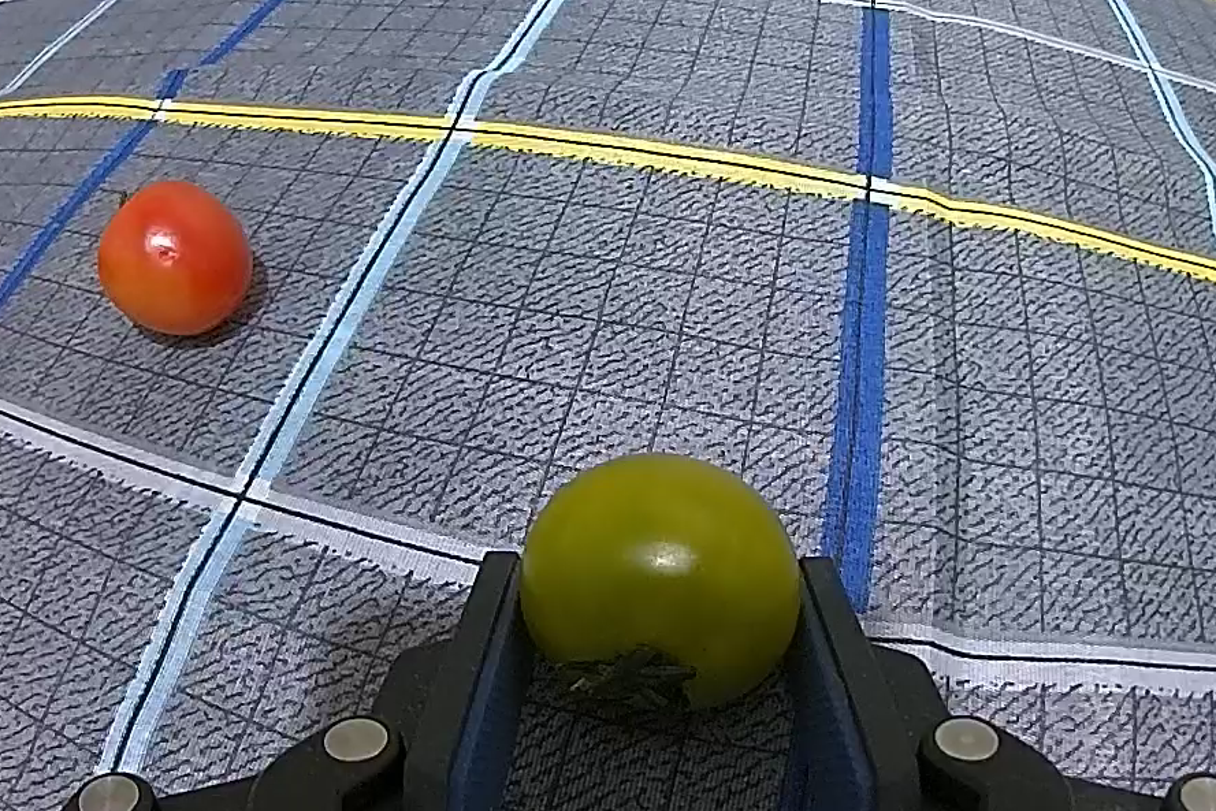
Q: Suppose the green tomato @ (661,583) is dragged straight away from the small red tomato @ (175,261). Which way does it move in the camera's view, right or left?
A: right
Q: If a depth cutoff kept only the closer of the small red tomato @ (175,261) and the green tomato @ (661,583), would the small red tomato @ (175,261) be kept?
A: no
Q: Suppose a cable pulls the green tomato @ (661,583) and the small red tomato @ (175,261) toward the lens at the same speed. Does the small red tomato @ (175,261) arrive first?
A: no
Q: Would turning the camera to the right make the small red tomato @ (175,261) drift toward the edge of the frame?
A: yes
